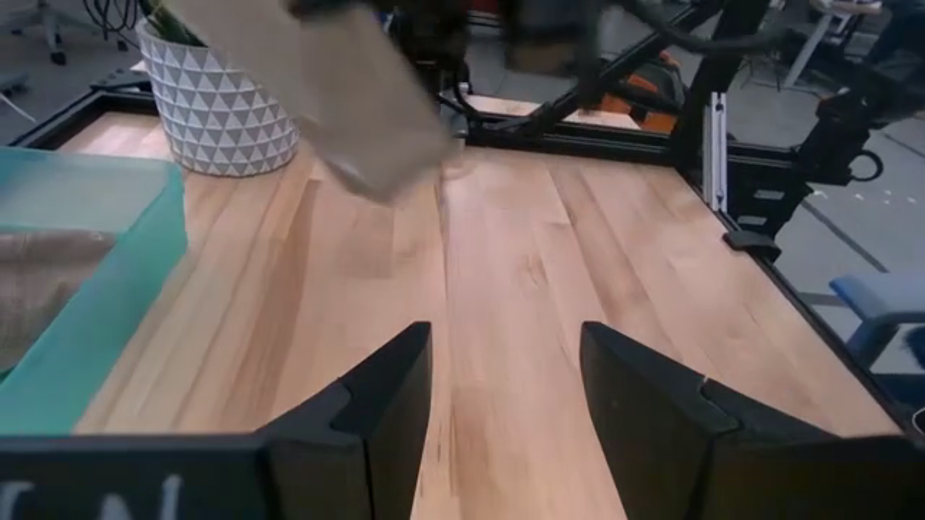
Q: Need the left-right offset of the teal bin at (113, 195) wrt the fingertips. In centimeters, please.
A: left: 28.4 cm
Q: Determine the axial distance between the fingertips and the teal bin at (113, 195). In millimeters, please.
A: approximately 257 mm
